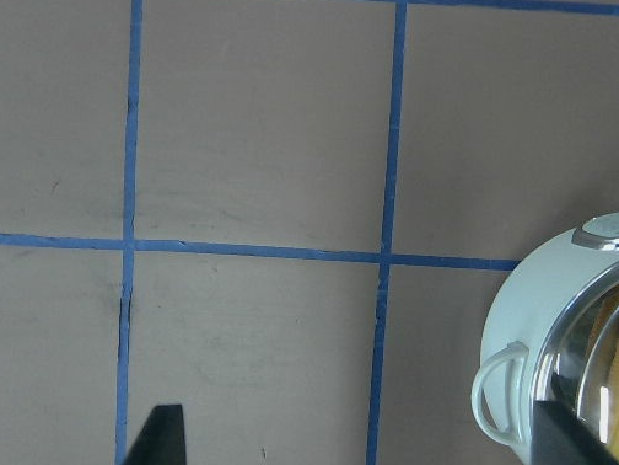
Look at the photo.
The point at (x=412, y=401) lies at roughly 54.7 centimetres from the camera.
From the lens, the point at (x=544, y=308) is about 41.9 centimetres away.
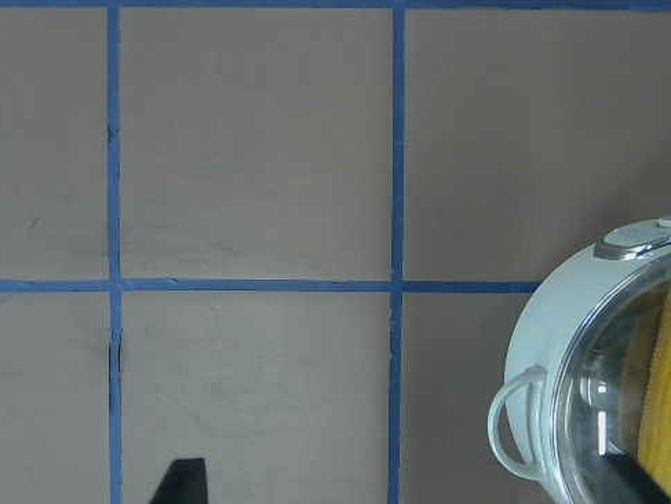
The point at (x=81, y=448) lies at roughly 56.0 centimetres from the camera.
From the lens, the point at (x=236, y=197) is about 54.3 centimetres away.
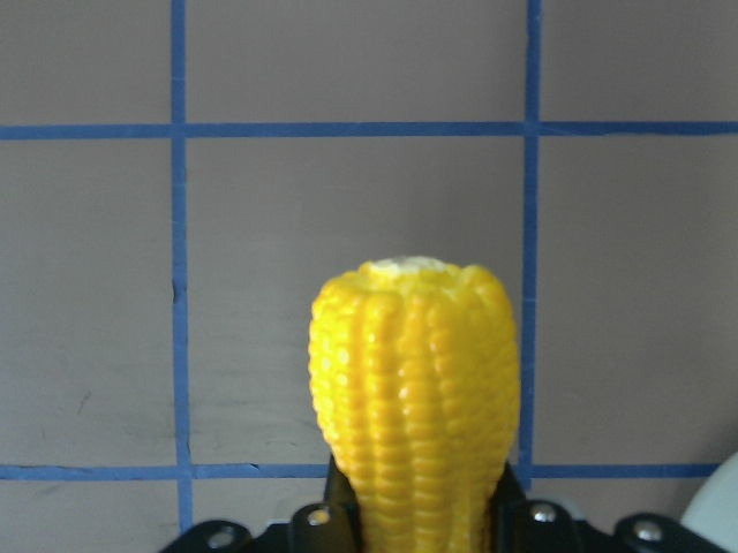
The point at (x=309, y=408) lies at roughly 37.4 centimetres from the camera.
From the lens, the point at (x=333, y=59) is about 36.0 centimetres away.
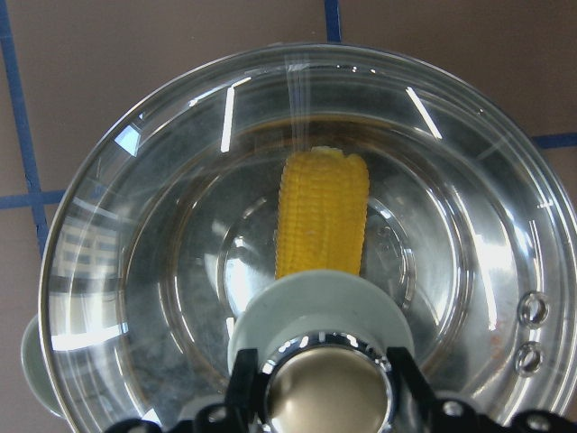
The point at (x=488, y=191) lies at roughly 20.1 centimetres from the camera.
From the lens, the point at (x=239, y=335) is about 15.1 centimetres away.
